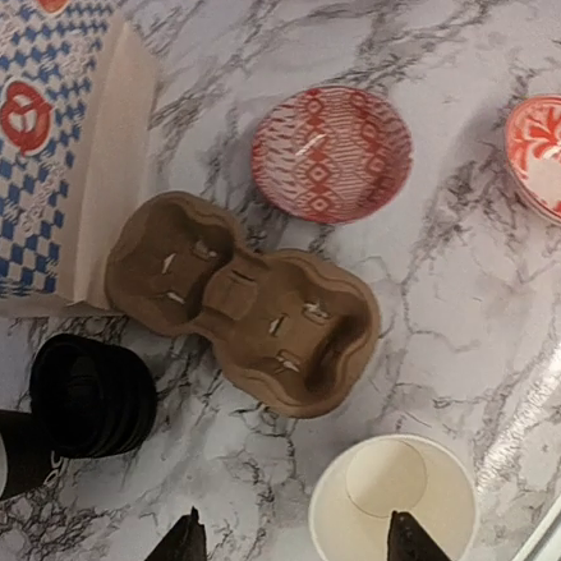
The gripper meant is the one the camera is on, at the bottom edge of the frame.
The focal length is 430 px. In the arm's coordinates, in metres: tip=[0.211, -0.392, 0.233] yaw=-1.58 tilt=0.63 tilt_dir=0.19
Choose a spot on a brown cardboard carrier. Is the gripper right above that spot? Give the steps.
Brown cardboard carrier: at (290, 322)
Going straight down, the gripper lands at: (330, 460)
Offset right in the image ≈ -0.036 m
Offset up in the image ≈ 0.089 m
Image right, in the arm's axes = (cos(yaw), sin(yaw)) = (cos(-1.58), sin(-1.58)) = (-0.009, -1.000)
Image up, in the arm's axes = (-sin(yaw), cos(yaw)) = (1.000, -0.009)
Move = offset right × image right + offset up × image up = -0.036 × (-0.009, -1.000) + 0.089 × (1.000, -0.009) = (0.089, 0.035) m
Goal = tip + move = (0.211, -0.392) + (0.089, 0.035) = (0.300, -0.357) m
Distance to move = √(0.089² + 0.035²) = 0.096 m
Lined up (within 0.02 m)? 0.096 ≥ 0.02, so no
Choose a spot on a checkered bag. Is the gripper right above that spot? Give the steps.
Checkered bag: at (12, 97)
Going straight down, the gripper lands at: (330, 460)
Offset right in the image ≈ -0.185 m
Offset up in the image ≈ 0.209 m
Image right, in the arm's axes = (cos(yaw), sin(yaw)) = (cos(-1.58), sin(-1.58)) = (-0.009, -1.000)
Image up, in the arm's axes = (-sin(yaw), cos(yaw)) = (1.000, -0.009)
Move = offset right × image right + offset up × image up = -0.185 × (-0.009, -1.000) + 0.209 × (1.000, -0.009) = (0.211, 0.183) m
Goal = tip + move = (0.211, -0.392) + (0.211, 0.183) = (0.422, -0.209) m
Distance to move = √(0.211² + 0.183²) = 0.279 m
Lined up (within 0.02 m)? 0.279 ≥ 0.02, so no
